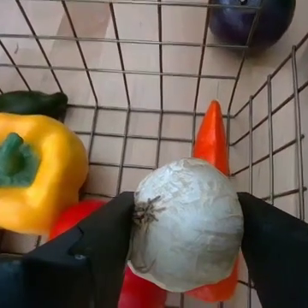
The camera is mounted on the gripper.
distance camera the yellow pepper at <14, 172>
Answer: 15.6 cm
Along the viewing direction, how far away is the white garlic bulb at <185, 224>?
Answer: 8.6 cm
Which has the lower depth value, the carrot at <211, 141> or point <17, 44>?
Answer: the carrot at <211, 141>
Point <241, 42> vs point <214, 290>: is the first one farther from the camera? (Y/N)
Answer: Y
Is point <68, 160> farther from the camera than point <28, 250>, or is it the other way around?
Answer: point <28, 250>
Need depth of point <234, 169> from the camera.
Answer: 22.4 cm
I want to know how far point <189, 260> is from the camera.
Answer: 8.5 cm
